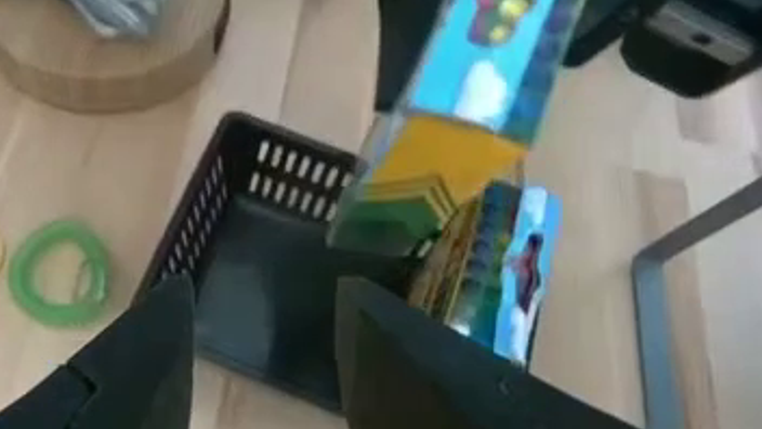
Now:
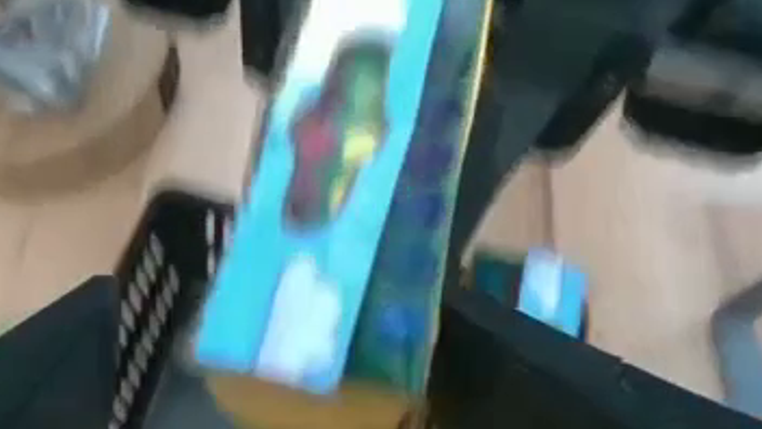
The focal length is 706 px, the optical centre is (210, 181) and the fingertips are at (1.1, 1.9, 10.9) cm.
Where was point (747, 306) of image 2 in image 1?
[660, 252]
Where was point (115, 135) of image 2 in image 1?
[176, 67]
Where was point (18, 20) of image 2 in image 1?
out of view
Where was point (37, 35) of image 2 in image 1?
out of view
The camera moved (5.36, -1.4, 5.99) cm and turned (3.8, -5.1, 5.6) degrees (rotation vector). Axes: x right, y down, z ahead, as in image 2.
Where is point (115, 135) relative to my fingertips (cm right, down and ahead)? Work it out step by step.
Same point in image 1: (176, 67)
Lens distortion: small
With the camera's turn undone = (176, 67) rotated by (-3.8, 5.1, -5.6) degrees = (230, 115)
Parallax in x = 230 − 115 = 115 px
Pixels from centre = 230 − 210 = 20 px
Depth = (focal length × move right − pixels from centre × move ahead) ÷ parallax = (706 × 5.36 − 20 × 5.99) ÷ 115 = (3784.16 − 119.8) ÷ 115 = 3664.36 ÷ 115 = 31.9 cm
Right of the camera = (x − centre x) × depth ÷ focal length = (115 − 210) × 31.9 ÷ 706 = -4.3 cm
Down from the camera = (y − centre y) × depth ÷ focal length = (135 − 181) × 31.9 ÷ 706 = -2.1 cm
Offset = (right, down, depth) − fingertips = (-4.3, -2.1, 31.9) − (1.1, 1.9, 10.9) = (-5.4, -4.0, 21.0) cm
Would the fingertips close on that exact spot? no
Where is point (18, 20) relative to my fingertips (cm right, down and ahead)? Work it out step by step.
Same point in image 1: out of view, so can't triangulate
Estimated depth ≈ 30.1 cm
Right of the camera = (x − centre x) × depth ÷ focal length = (18 − 210) × 30.1 ÷ 706 = -8.2 cm
Down from the camera = (y − centre y) × depth ÷ focal length = (20 − 181) × 30.1 ÷ 706 = -6.9 cm
Offset = (right, down, depth) − fingertips = (-8.2, -6.9, 30.1) − (1.1, 1.9, 10.9) = (-9.3, -8.8, 19.2) cm
Would the fingertips close on that exact spot? no
